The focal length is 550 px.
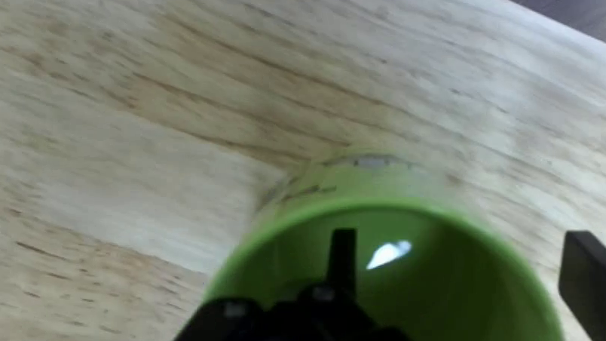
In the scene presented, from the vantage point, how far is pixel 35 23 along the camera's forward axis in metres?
0.206

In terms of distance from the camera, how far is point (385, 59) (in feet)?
0.664

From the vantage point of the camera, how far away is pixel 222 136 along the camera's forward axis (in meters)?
0.211

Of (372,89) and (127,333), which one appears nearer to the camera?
(372,89)

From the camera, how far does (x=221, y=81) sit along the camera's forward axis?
0.207 m

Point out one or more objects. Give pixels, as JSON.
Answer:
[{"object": "upright mug", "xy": [438, 296]}]

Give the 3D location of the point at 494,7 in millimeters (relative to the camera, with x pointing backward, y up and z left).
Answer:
(-196, 59, -69)

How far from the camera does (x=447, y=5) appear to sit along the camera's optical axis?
0.648 ft

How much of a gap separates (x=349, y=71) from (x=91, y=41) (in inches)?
3.60

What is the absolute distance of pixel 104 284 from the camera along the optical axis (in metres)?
0.225

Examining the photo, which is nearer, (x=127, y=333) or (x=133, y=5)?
(x=133, y=5)

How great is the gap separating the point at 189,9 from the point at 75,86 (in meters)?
0.050

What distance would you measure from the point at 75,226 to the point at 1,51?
6.7 cm

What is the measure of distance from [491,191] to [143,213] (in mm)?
134

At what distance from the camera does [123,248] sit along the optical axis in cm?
22.1

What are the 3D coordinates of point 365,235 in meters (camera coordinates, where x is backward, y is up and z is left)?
(-0.213, -0.025, -0.025)

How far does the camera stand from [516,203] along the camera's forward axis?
21.1cm
